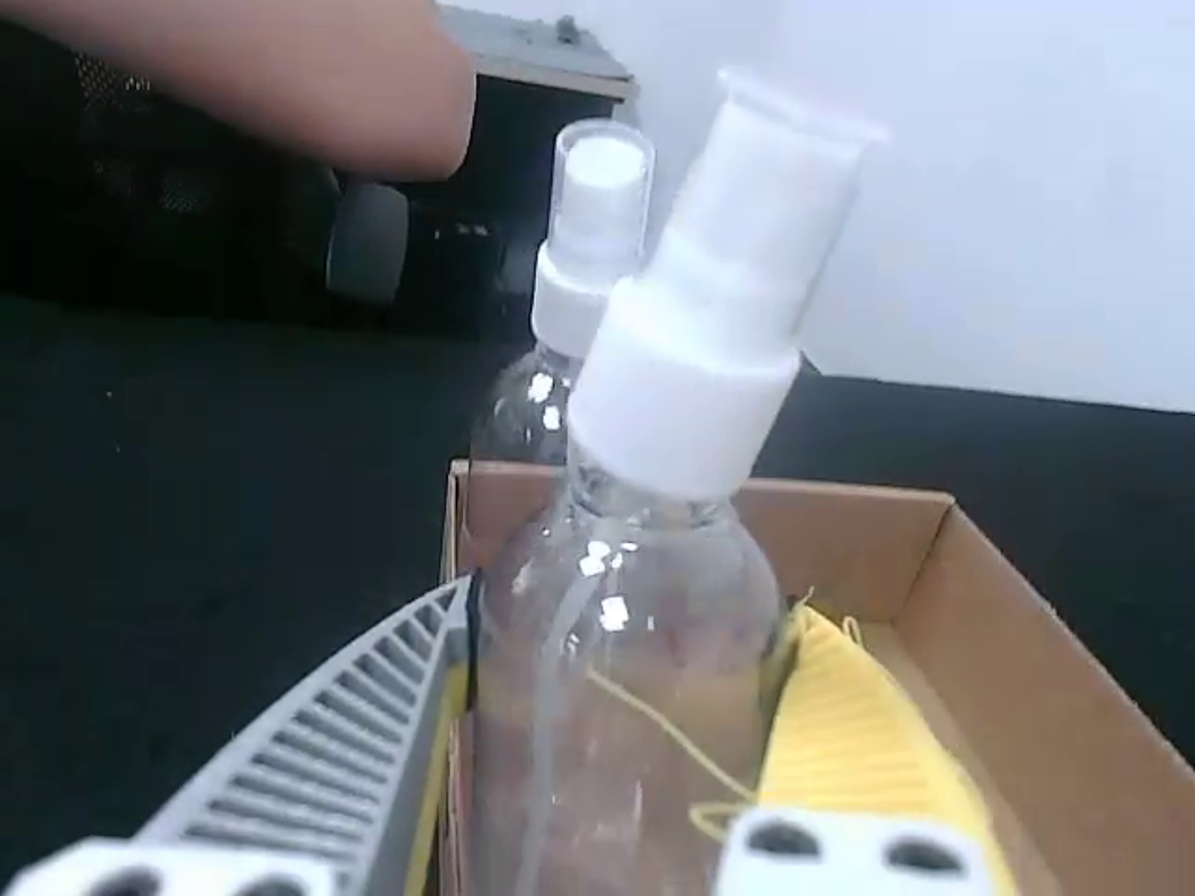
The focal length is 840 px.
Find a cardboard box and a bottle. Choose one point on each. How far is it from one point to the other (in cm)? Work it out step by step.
Cardboard box: at (1089, 792), depth ≈ 20.9 cm
Bottle: at (590, 251), depth ≈ 14.5 cm
Offset in the image plane ≈ 17.3 cm
Depth offset = 20.9 - 14.5 = 6.4 cm
Straight-line distance = √(offset in the image plane² + depth offset²) = √(17.3² + 6.4²) = 18.4 cm
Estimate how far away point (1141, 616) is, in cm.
34.3
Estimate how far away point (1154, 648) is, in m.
0.328
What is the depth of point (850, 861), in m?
0.071
